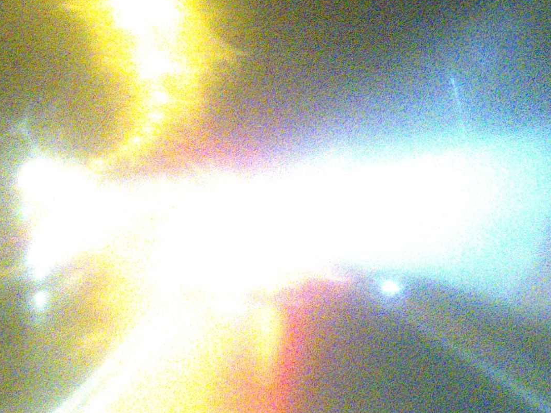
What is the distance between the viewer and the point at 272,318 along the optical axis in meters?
31.2

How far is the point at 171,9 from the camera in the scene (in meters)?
30.4

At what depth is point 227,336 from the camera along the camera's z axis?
3107cm

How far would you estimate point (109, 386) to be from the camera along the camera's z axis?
1553cm

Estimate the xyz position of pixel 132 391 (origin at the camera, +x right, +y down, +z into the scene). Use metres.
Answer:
(-1.23, 1.59, 15.43)

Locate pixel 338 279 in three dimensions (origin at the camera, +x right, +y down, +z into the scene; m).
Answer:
(1.11, 1.27, 31.13)

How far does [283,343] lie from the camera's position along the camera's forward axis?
102 ft

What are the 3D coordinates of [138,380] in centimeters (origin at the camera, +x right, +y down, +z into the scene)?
(-124, 157, 1621)

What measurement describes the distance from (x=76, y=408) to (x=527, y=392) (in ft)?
13.2

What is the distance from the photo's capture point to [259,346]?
3103 centimetres

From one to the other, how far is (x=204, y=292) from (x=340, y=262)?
2.43 meters

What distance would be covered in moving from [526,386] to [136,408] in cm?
370

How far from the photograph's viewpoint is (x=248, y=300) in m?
31.2

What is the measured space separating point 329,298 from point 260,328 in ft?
4.29

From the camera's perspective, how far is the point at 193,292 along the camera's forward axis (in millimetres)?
31248

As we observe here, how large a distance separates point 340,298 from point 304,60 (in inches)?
425

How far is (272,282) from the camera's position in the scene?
102ft

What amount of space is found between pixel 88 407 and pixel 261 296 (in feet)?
57.3
